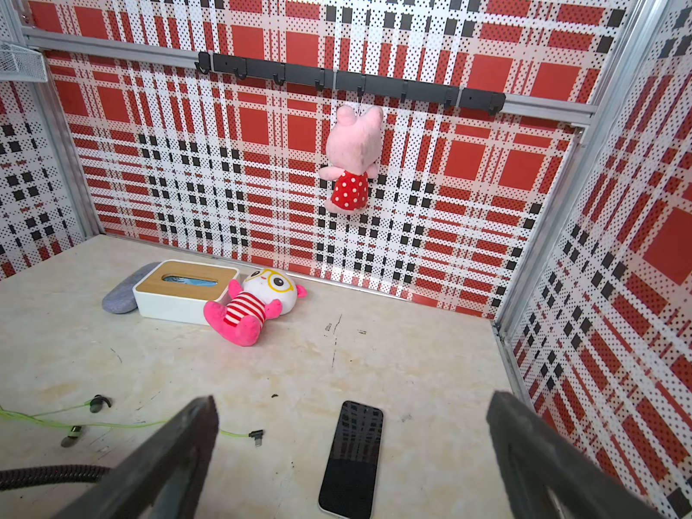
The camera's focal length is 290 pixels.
Depth of the spot at pixel x=486, y=123 from the viewer? Tell me briefly.
The depth is 56.8 cm.
Find the depth of the spot at pixel x=462, y=470. Tell me briefly.
I'd estimate 43.2 cm.
Pick the farther one: the spot at pixel x=36, y=393 or the spot at pixel x=84, y=222. Tell me briefly.
Looks like the spot at pixel x=84, y=222.
What's the 3D distance the spot at pixel x=486, y=123 to the spot at pixel x=36, y=393? Tell me briefly.
I'd say 88.8 cm.
Estimate the distance from the camera to the spot at pixel x=477, y=154. Tell me briefly.
About 59.9 cm from the camera.
What is the true 3D distance from the spot at pixel x=477, y=154 to the spot at pixel x=462, y=470? Tell me briefly.
Around 53.2 cm.
Compute the depth of the spot at pixel x=416, y=434 in camera coordinates. Tell me briefly.
Close to 47.0 cm.
Give me the range from the camera to the spot at pixel x=495, y=411. Tell me briefly.
Approximately 9.3 cm.
